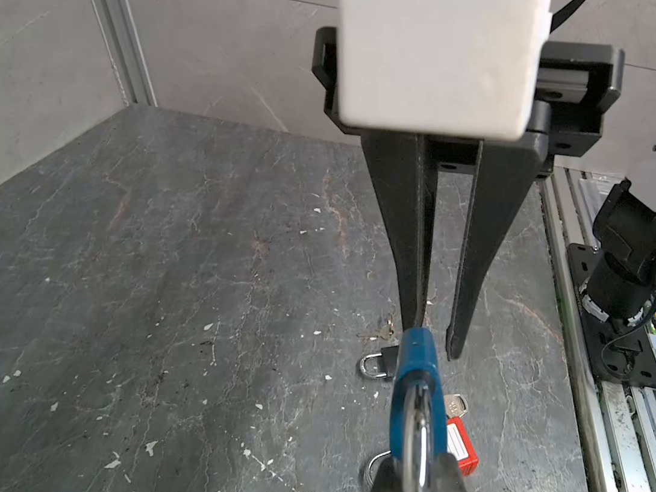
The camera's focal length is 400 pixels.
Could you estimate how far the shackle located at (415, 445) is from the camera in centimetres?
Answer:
8.0 centimeters
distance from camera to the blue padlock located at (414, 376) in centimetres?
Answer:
9.8 centimeters
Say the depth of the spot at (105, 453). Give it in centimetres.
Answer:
35.0 centimeters
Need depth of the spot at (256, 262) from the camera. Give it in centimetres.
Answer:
50.0 centimeters
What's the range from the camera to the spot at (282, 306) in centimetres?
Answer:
45.0 centimeters
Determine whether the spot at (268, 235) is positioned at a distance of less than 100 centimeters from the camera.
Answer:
yes
